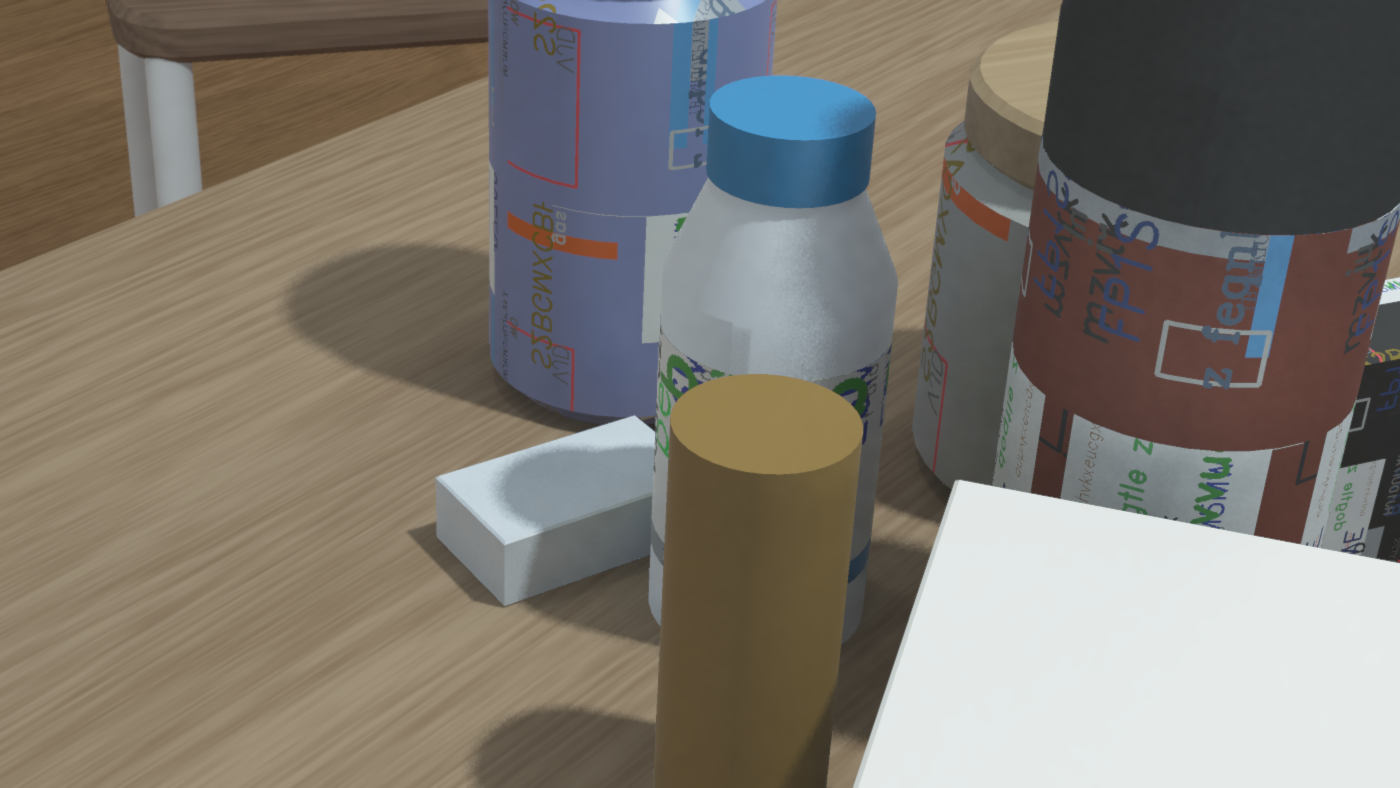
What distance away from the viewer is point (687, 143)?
1.452 ft

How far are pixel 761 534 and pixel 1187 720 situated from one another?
74 millimetres

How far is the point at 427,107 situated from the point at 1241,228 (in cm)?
36.8

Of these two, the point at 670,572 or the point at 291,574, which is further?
the point at 291,574

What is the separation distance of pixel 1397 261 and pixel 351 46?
824mm

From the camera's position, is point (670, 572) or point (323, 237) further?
point (323, 237)

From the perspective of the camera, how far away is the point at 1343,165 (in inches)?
12.42

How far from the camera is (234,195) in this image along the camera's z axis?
1.901ft

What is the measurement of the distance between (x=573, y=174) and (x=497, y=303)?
48mm

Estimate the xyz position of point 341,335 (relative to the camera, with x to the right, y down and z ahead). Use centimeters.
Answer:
(-8.9, -1.5, 51.3)

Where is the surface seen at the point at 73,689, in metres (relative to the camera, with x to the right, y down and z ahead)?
(-0.119, 0.056, 0.390)

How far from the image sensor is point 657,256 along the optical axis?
0.454 metres

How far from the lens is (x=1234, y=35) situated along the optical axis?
307mm

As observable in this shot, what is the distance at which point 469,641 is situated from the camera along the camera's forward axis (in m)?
0.409

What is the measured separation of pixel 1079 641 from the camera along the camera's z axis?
30.0 cm

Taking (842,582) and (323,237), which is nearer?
(842,582)

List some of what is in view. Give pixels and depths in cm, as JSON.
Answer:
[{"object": "block", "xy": [552, 510], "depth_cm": 42.1}]

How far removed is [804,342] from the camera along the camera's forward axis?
37.0 cm
